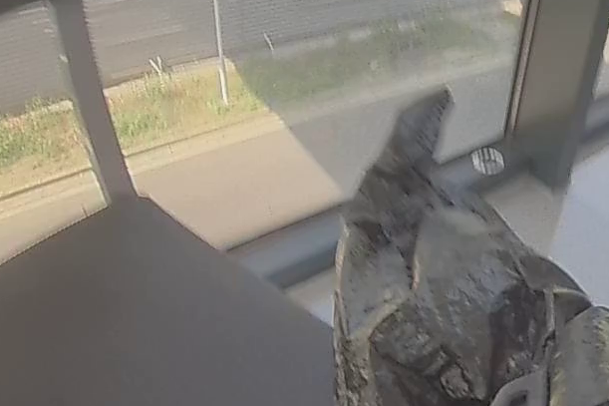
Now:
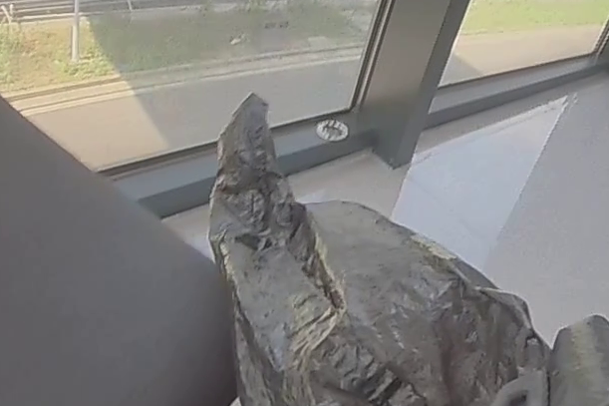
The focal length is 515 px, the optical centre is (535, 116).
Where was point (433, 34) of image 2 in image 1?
[582, 44]
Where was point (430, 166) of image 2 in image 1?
[588, 182]
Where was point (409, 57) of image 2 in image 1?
[560, 71]
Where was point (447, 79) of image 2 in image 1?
[601, 89]
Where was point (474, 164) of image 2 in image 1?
out of view
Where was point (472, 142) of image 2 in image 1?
out of view
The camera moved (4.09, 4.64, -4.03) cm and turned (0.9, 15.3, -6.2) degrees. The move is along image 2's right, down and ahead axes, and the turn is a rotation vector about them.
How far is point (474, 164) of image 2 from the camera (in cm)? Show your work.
Same point in image 1: out of view, so can't triangulate
Depth ≈ 134.3 cm
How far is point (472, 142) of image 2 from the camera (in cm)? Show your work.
Same point in image 1: out of view, so can't triangulate
Depth ≈ 144.0 cm
